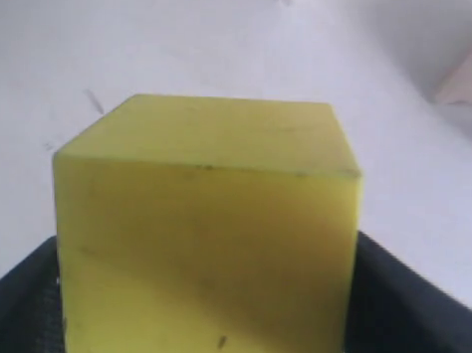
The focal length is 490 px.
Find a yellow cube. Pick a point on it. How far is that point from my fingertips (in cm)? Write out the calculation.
Where the fingertips would meet: pixel (204, 269), depth ~ 12.0 cm
Yellow cube: pixel (207, 209), depth ~ 9.3 cm
Forward = object depth - fingertip depth = 9.3 - 12.0 = -2.7 cm
Right of the fingertips ~ 0.0 cm
Down from the fingertips ~ -1.9 cm
Total distance = sqrt(forward**2 + right**2 + down**2) = sqrt((-2.7)**2 + 0.0**2 + (-1.9)**2) = 3.3 cm
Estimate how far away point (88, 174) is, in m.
0.09
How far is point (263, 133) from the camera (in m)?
0.11
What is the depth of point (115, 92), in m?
0.25
